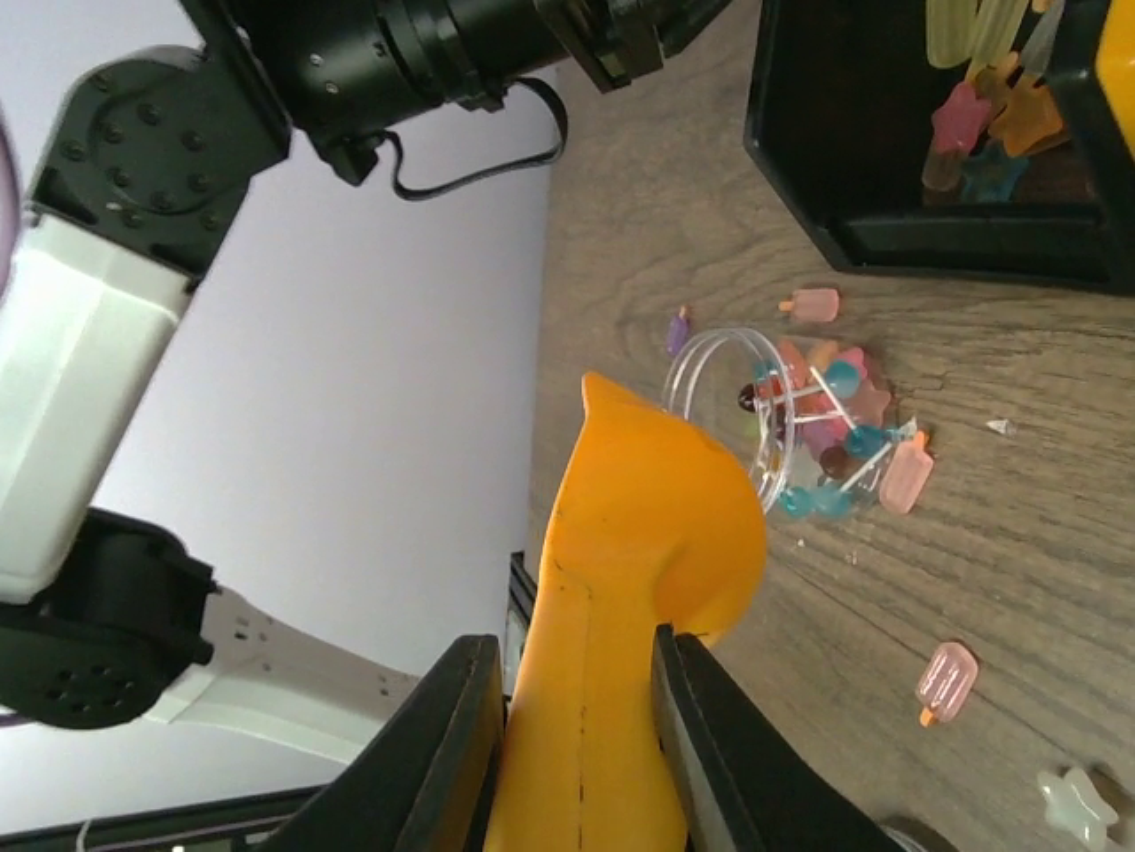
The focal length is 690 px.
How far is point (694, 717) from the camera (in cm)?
7.0
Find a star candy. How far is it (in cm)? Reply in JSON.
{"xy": [960, 119], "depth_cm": 22.9}
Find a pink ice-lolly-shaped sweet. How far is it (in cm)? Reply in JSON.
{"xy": [951, 673], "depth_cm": 24.6}
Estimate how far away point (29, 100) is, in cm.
60.2
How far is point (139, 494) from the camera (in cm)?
68.7
